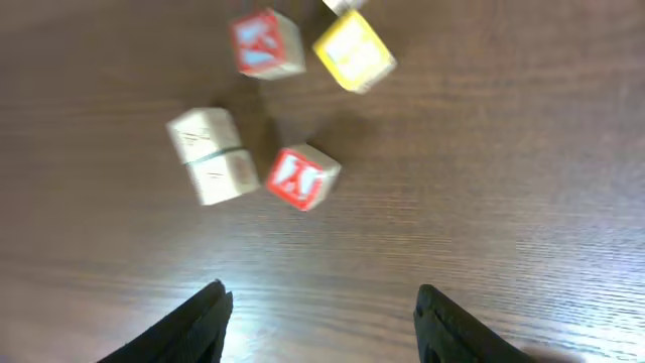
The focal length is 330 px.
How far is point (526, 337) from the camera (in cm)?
20.2
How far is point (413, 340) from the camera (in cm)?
22.9
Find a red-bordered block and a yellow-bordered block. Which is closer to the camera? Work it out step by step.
Red-bordered block: pixel (294, 182), depth ≈ 20.2 cm
Yellow-bordered block: pixel (350, 48), depth ≈ 17.5 cm
Comparison: 17.5 < 20.2
Answer: yellow-bordered block
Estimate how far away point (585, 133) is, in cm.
17.2
